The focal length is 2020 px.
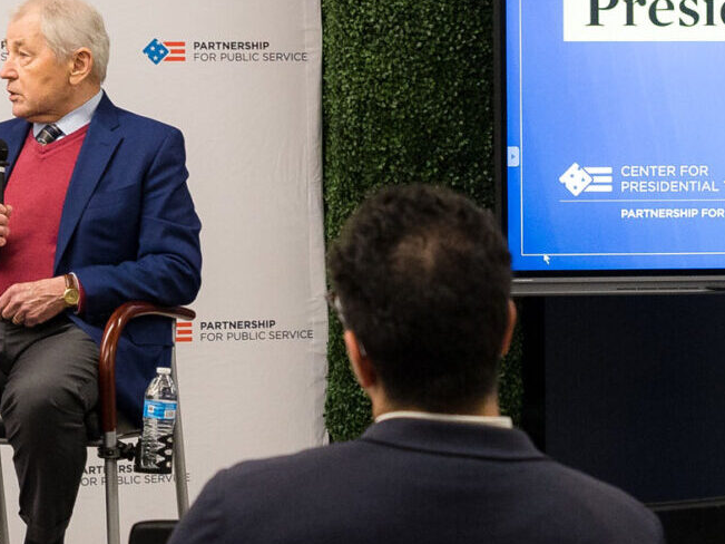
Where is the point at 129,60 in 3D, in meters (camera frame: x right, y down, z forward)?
(-0.53, -0.50, 4.91)

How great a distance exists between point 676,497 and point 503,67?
4.60 ft

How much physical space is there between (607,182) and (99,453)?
3.99ft

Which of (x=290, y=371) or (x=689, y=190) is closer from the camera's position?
(x=689, y=190)

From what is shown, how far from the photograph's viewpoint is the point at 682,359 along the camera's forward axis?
4.94m

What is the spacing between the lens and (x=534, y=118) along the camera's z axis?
14.0ft

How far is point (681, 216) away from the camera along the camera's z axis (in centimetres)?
426

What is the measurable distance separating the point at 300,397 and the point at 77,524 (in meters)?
0.59

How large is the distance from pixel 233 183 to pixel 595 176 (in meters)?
1.07

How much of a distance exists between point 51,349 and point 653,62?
1.34 m

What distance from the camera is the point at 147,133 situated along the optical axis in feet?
13.8

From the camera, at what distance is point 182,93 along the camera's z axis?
4954mm

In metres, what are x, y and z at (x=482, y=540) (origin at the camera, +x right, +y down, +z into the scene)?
(0.10, 0.23, 1.73)

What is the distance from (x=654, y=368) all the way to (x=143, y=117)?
142 centimetres

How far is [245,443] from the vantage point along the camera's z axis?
200 inches

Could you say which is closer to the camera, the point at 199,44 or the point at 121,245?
the point at 121,245

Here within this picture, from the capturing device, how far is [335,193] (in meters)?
4.81

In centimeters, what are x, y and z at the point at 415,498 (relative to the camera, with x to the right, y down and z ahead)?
(5, 19, 174)

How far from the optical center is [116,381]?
4.03m

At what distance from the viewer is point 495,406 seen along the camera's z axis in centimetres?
192
